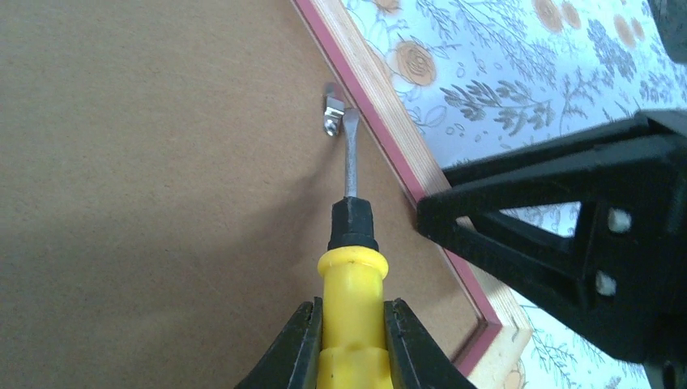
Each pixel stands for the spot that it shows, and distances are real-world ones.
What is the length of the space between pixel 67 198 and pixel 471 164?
0.140 metres

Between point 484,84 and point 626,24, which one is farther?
point 626,24

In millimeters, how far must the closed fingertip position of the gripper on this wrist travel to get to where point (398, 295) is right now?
44

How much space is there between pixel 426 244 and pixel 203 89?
0.339 ft

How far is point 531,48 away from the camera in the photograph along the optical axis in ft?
0.828

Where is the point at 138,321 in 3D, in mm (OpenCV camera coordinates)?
(-55, 34, 92)

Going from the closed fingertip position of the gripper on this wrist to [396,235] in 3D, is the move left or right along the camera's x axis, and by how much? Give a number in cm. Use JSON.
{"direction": "right", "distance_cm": 1.9}

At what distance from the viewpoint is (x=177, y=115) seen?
0.110m

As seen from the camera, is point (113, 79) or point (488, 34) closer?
point (113, 79)

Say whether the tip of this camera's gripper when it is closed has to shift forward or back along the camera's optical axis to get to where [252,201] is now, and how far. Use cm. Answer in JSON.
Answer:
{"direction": "forward", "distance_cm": 2.0}

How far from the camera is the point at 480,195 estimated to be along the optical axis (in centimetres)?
12.2

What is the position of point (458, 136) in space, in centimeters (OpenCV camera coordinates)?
(6.1, -3.1, 18.9)

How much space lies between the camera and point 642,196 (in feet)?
0.298

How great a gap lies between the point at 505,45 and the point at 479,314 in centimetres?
18.1

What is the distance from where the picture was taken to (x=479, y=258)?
0.426ft

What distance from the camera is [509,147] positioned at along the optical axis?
0.210 metres

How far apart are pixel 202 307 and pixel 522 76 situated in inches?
9.45

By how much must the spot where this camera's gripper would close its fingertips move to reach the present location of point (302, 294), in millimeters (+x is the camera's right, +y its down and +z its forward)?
(-16, -1, 21)

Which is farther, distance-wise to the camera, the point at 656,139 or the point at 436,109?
the point at 436,109

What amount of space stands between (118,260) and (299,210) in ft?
0.180

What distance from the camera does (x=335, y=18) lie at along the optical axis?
0.139 metres

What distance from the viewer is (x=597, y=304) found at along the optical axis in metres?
0.106

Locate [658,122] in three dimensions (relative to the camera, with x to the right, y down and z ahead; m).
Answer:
(0.102, -0.023, 0.113)

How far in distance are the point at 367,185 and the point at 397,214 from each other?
1.7 cm

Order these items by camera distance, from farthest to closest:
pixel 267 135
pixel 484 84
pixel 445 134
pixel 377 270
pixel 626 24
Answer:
pixel 626 24 > pixel 484 84 > pixel 445 134 > pixel 267 135 > pixel 377 270

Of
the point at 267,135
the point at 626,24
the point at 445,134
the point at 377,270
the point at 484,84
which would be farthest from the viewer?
the point at 626,24

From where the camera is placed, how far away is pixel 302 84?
0.136m
